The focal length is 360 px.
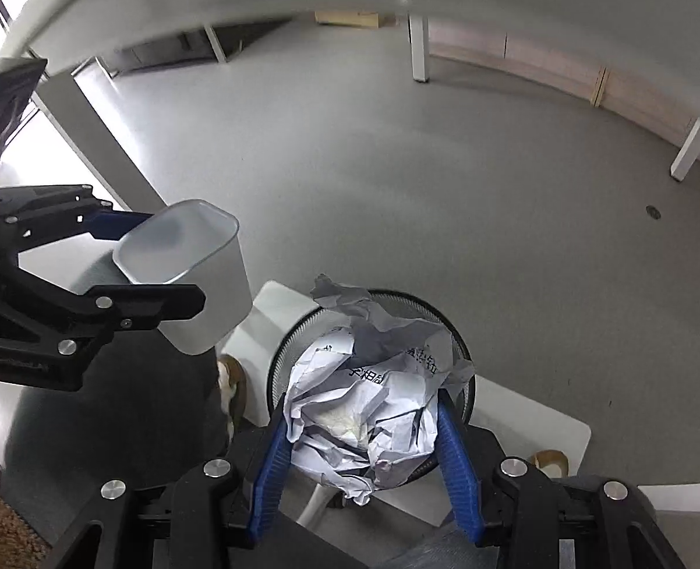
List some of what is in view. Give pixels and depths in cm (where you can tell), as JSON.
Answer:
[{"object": "black mesh bin", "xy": [465, 352]}, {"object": "crumpled paper ball", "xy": [368, 393], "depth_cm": 9.9}]

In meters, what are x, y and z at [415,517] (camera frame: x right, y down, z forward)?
(0.120, 0.432, 0.557)

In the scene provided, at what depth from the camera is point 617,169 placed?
89.4 cm

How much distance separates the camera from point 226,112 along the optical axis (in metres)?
1.348

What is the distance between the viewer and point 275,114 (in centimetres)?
125.4

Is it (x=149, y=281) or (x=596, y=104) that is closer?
(x=149, y=281)

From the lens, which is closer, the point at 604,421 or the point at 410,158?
the point at 604,421

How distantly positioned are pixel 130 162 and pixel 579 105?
57.81 inches

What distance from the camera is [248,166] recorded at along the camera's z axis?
44.01 inches

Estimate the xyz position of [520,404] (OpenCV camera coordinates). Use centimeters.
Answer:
(33.7, 23.2, 61.8)

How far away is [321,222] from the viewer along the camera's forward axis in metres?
0.937

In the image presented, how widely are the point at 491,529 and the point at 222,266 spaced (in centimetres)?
15.6

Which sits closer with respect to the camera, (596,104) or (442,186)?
(442,186)

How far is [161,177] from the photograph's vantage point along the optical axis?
1.208 metres

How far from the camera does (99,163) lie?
0.389 metres

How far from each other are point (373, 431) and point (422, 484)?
600 millimetres

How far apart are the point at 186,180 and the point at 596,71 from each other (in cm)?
159.5

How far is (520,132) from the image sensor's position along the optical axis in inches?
39.95
